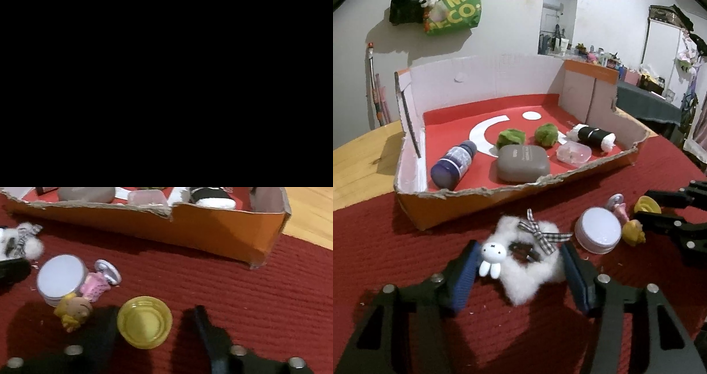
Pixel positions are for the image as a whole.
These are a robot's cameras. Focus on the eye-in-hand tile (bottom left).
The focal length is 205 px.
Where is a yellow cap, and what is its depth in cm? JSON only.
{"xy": [144, 326], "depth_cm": 10.8}
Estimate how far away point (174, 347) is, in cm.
11.3
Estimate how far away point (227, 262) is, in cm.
15.0
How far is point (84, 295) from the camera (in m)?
0.119
